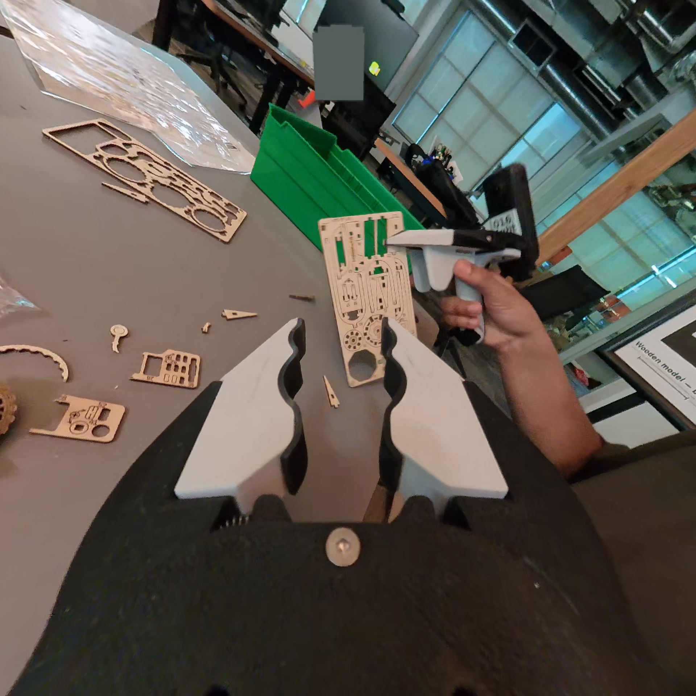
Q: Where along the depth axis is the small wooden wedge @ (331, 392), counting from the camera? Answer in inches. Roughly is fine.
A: 11 inches from the camera.
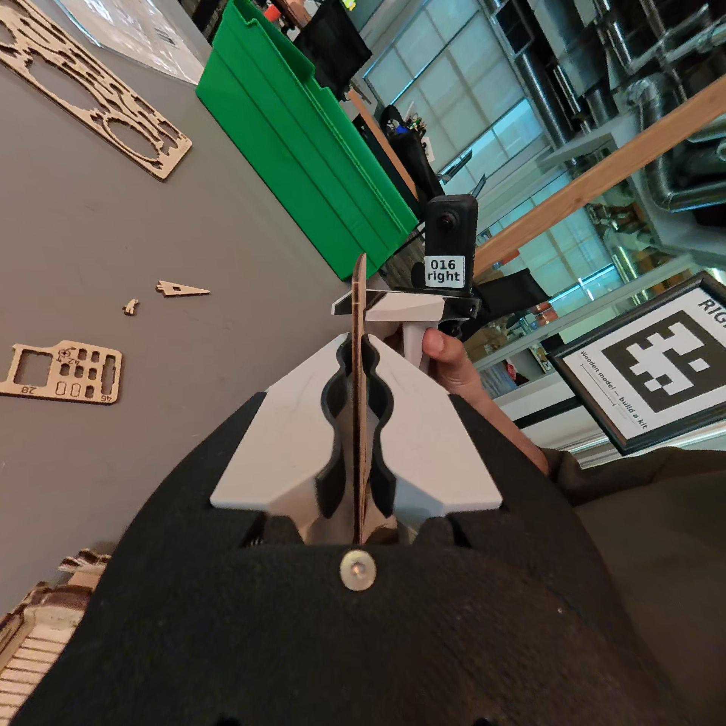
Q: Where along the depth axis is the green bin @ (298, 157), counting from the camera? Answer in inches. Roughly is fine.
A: 14 inches from the camera.
